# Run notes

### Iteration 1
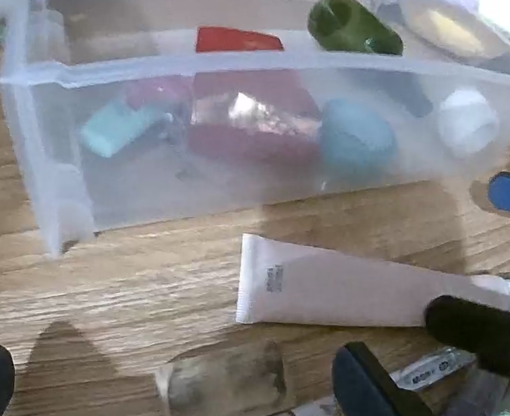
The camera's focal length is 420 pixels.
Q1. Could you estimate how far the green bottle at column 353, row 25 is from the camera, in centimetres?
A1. 22.7 cm


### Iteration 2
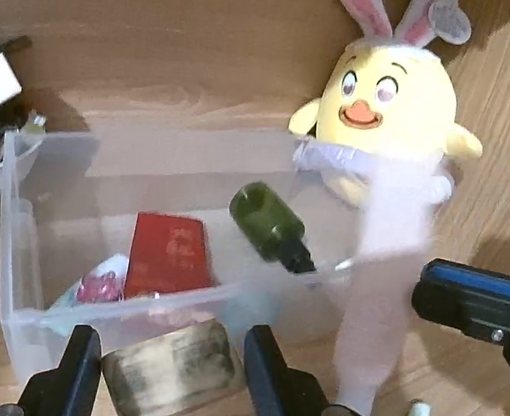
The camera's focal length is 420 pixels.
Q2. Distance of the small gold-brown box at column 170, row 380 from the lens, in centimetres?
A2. 11.0 cm

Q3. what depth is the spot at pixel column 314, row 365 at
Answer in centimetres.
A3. 26.2 cm

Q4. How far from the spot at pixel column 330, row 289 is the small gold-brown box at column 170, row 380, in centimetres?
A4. 14.3 cm

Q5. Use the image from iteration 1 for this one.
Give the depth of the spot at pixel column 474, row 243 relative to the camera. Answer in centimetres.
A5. 19.6 cm


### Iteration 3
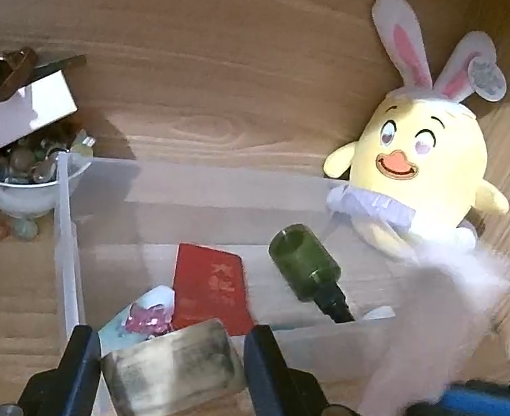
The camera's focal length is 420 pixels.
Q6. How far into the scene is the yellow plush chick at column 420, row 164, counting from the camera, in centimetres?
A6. 38.5 cm

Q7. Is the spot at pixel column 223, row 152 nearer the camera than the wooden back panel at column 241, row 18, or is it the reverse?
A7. the wooden back panel at column 241, row 18

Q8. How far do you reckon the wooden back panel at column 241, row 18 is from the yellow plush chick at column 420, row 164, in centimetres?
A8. 21.8 cm

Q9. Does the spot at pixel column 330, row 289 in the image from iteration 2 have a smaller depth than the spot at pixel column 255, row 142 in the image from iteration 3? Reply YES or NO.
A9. YES

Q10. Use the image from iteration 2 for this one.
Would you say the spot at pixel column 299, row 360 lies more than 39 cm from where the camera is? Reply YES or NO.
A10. NO

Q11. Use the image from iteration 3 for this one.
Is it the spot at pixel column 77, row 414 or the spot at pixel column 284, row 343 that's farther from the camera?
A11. the spot at pixel column 284, row 343

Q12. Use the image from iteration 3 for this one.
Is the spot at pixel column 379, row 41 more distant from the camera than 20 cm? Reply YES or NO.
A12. YES

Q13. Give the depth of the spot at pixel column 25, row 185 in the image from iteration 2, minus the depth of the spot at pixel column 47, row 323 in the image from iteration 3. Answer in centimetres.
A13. 3.7 cm

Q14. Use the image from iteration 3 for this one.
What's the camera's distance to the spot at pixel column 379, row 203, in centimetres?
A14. 38.4 cm

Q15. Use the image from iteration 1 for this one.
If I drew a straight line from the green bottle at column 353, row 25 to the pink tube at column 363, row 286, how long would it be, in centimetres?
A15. 15.5 cm

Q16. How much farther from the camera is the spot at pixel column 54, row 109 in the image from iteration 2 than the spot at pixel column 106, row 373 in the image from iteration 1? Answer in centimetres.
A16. 23.3 cm

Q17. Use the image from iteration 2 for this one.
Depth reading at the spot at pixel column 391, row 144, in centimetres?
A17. 37.2 cm

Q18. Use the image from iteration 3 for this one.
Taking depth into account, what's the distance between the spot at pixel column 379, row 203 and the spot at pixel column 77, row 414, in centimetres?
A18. 34.7 cm

